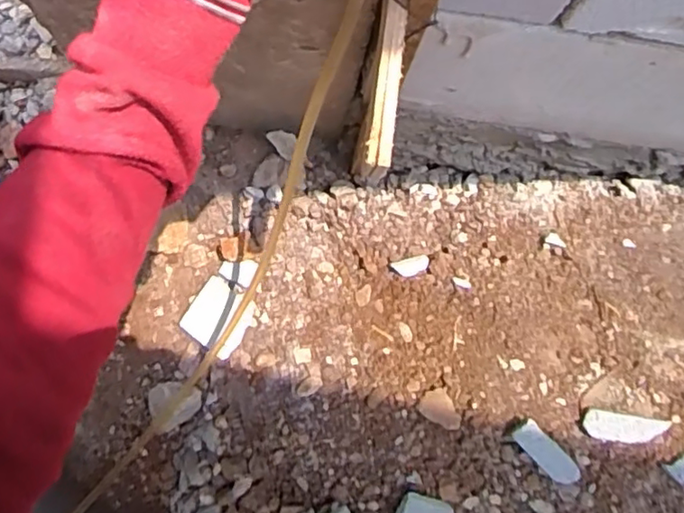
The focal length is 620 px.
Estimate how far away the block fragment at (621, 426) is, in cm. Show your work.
Edge pixels: (582, 418), (665, 432)
Real span ≈ 8.0 cm
Apparent span = √((665 - 582)² + (432 - 418)²) = 84 px
Depth = focal length · real span / apparent span = 620 · 8.0 / 84 = 59.0 cm
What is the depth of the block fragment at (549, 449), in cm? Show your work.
Edge pixels: (519, 425), (575, 483)
Real span ≈ 7.7 cm
Apparent span = √((575 - 519)² + (483 - 425)²) = 81 px
Depth = focal length · real span / apparent span = 620 · 7.7 / 81 = 58.9 cm
